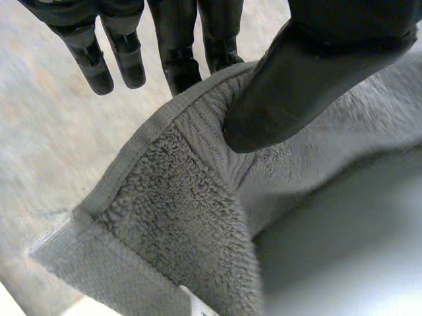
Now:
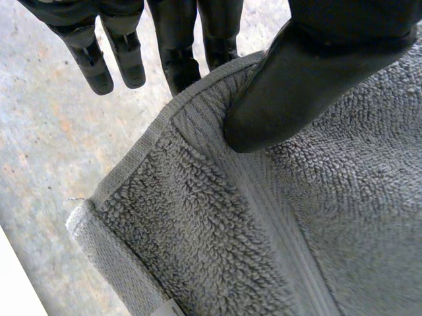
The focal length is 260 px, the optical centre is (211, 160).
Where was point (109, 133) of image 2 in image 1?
[41, 34]
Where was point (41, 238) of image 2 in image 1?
out of view
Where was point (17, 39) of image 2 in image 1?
out of view
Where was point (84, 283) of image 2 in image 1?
[19, 211]
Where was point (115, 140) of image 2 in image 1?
[49, 44]
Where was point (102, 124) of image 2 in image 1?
[30, 22]
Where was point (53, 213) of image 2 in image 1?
out of view
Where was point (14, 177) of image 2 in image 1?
out of view
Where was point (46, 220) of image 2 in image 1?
out of view
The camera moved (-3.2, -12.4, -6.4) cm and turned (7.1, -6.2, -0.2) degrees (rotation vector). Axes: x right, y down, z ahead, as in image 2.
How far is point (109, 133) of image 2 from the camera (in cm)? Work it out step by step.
In image 1: (41, 34)
Lens distortion: small
Corrected for the turn = (41, 34) rotated by (-7.1, 6.2, 0.2) degrees = (86, 77)
Disparity in y = 77 − 133 = -56 px
Pixels from centre = 77 − 160 = -83 px
Depth = (focal length × move down − pixels from centre × move ahead) ÷ disparity = (260 × (-12.4) − (-83) × (-6.4)) ÷ (-56) = (-3224 − 531.2) ÷ (-56) = -3755.2 ÷ (-56) = 67.1 cm
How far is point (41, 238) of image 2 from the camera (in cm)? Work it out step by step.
In image 1: out of view, so can't triangulate
Depth ≈ 60.3 cm
